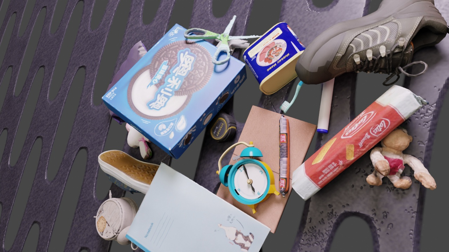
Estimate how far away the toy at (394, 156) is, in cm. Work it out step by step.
Opposite edges: (366, 180), (434, 180)
True size parallel to the image plane ≈ 10.3 cm
Size in pixels = 434 − 366 = 68 px
Focal length ≈ 320 px
Depth = focal length × true size / size in pixels = 320 × 10.3 / 68 = 48.5 cm
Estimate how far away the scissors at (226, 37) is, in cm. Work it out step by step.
Opposite edges: (184, 33), (259, 36)
True size parallel to the image plane ≈ 16.0 cm
Size in pixels = √((259 − 184)² + (36 − 33)²) = 75 px
Depth = focal length × true size / size in pixels = 320 × 16.0 / 75 = 68.3 cm
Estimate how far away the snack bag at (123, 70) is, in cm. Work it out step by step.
Opposite edges: (140, 41), (114, 119)
True size parallel to the image plane ≈ 21.2 cm
Size in pixels = √((140 − 114)² + (119 − 41)²) = 82 px
Depth = focal length × true size / size in pixels = 320 × 21.2 / 82 = 82.7 cm
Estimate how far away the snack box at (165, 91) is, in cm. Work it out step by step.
Opposite edges: (215, 46), (139, 132)
True size parallel to the image plane ≈ 24.1 cm
Size in pixels = √((215 − 139)² + (132 − 46)²) = 115 px
Depth = focal length × true size / size in pixels = 320 × 24.1 / 115 = 67.1 cm
